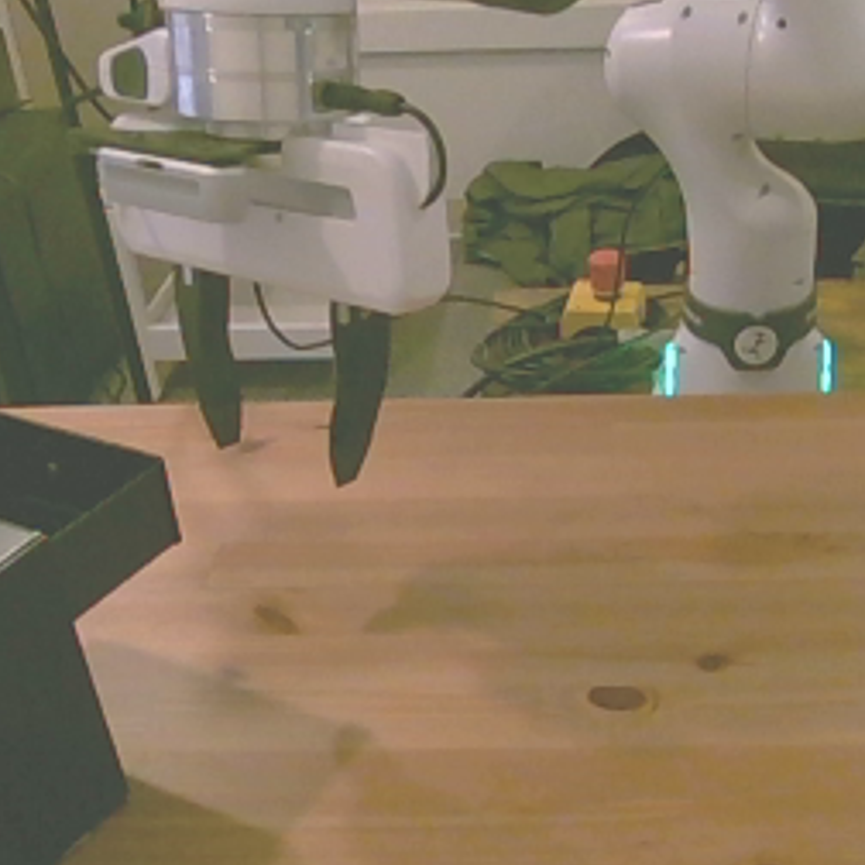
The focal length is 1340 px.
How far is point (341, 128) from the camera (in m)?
0.595
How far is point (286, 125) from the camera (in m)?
0.606
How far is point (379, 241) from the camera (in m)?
0.590
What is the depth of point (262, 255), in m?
0.634
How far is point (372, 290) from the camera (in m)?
0.601
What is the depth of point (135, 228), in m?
0.680
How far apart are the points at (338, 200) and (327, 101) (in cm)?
4.5
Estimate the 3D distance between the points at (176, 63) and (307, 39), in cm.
6.1
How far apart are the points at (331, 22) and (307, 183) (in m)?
0.071
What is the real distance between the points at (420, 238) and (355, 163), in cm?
4.3
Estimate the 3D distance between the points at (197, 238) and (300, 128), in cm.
9.2
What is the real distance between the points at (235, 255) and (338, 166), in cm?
8.5
